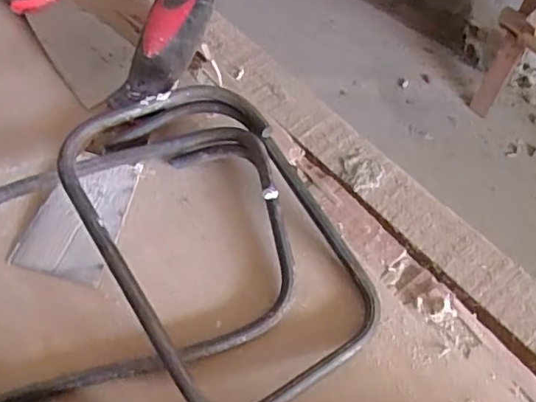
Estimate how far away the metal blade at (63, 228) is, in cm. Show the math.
Edges: (139, 163), (87, 286)
Real span ≈ 6.8 cm
Span in pixels = √((139 - 87)² + (286 - 163)²) = 134 px
Focal length ≈ 580 px
Depth = focal length · real span / span in pixels = 580 · 6.8 / 134 = 29.4 cm
